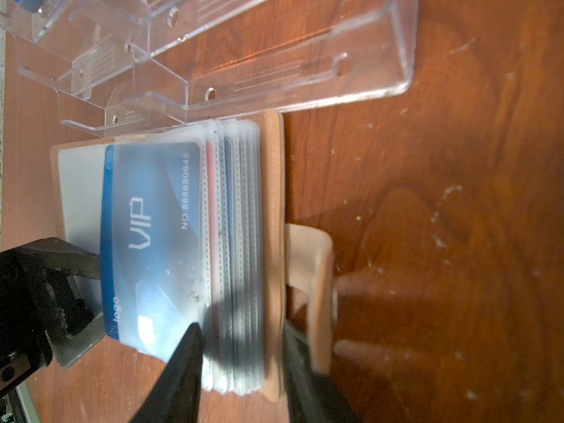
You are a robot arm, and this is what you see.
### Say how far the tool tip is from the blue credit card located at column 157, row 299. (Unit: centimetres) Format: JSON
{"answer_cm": 3.7}

